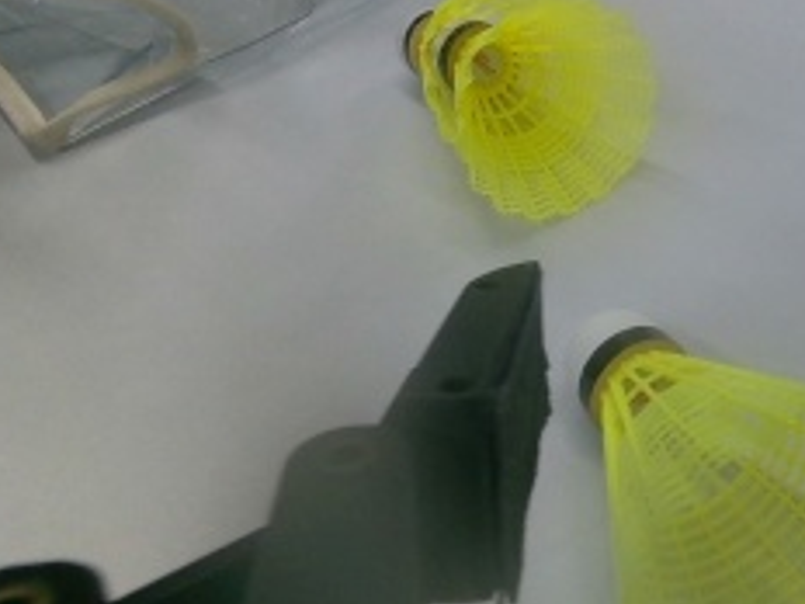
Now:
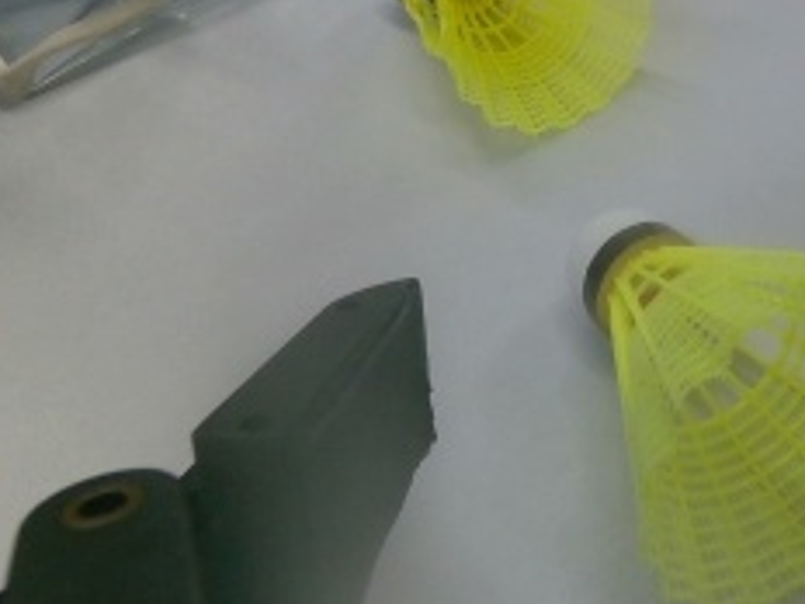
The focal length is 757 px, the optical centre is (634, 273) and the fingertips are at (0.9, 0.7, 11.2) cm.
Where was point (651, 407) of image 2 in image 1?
[636, 502]
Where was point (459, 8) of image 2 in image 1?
[474, 93]
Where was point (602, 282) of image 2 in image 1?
[596, 381]
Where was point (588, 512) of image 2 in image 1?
[573, 597]
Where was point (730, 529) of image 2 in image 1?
out of view
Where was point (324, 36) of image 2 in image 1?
[346, 105]
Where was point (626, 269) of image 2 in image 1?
[619, 370]
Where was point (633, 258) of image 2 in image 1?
[626, 361]
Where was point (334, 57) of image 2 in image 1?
[355, 127]
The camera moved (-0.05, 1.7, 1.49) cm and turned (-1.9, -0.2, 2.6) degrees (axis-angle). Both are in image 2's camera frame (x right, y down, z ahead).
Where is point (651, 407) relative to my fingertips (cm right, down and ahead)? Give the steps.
Same point in image 1: (636, 502)
Lens distortion: small
With the camera's turn undone = (636, 502) rotated by (1.9, 0.2, -2.6) degrees = (648, 474)
Shift in y = 474 - 407 = 67 px
Pixels from centre = 474 - 273 = 201 px
Depth = (focal length * move down - pixels from centre * move ahead) / shift = (757 * 1.7 - 201 * 1.49) / 67 = (1286.9 - 299.49) / 67 = 987.41 / 67 = 14.7 cm
Right of the camera = (x - centre x) * depth / focal length = (651 - 634) * 14.7 / 757 = 0.3 cm
Down from the camera = (y - centre y) * depth / focal length = (407 - 273) * 14.7 / 757 = 2.6 cm
From the fingertips = (right, down, depth) - fingertips = (0.3, 2.6, 14.7) - (0.9, 0.7, 11.2) = (-0.6, 1.9, 3.5) cm
Would closing now pinch that exact spot? no
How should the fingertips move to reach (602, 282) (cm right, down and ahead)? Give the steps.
Same point in image 1: (596, 381)
Lens distortion: small
With the camera's turn undone = (596, 381) rotated by (1.9, 0.2, -2.6) degrees = (603, 357)
Shift in y = 357 - 282 = 75 px
Pixels from centre = 357 - 273 = 84 px
Depth = (focal length * move down - pixels from centre * move ahead) / shift = (757 * 1.7 - 84 * 1.49) / 75 = (1286.9 - 125.16) / 75 = 1161.74 / 75 = 15.5 cm
Right of the camera = (x - centre x) * depth / focal length = (602 - 634) * 15.5 / 757 = -0.7 cm
Down from the camera = (y - centre y) * depth / focal length = (282 - 273) * 15.5 / 757 = 0.2 cm
From the fingertips = (right, down, depth) - fingertips = (-0.7, 0.2, 15.5) - (0.9, 0.7, 11.2) = (-1.6, -0.5, 4.3) cm
Would closing now pinch that exact spot? no
